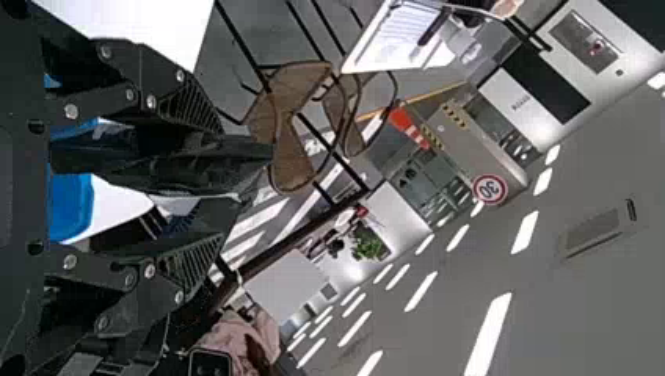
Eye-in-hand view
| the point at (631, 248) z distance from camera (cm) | 287 |
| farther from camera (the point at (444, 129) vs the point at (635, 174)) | point at (444, 129) |
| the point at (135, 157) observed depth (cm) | 16 |
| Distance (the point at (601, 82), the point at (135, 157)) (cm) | 947 |
